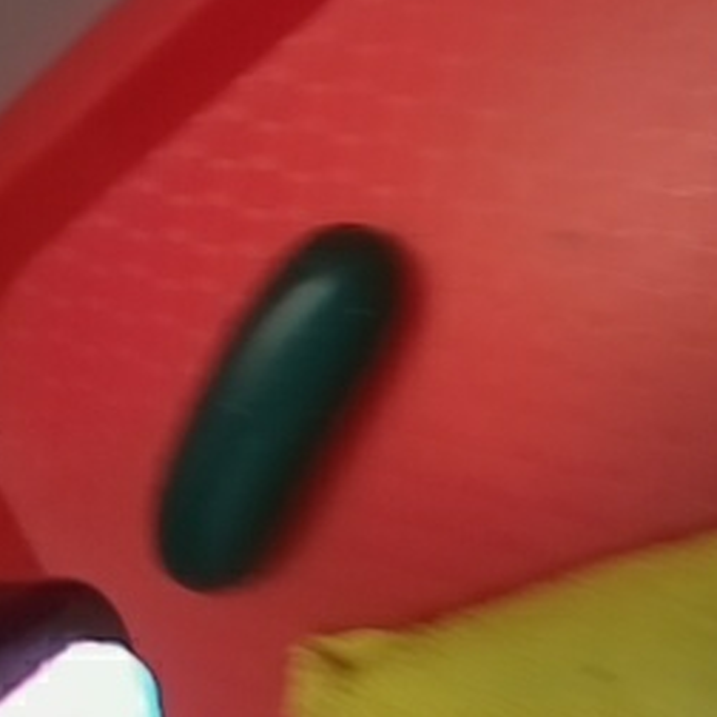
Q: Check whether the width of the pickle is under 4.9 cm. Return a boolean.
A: true
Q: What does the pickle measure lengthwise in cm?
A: 8.0 cm
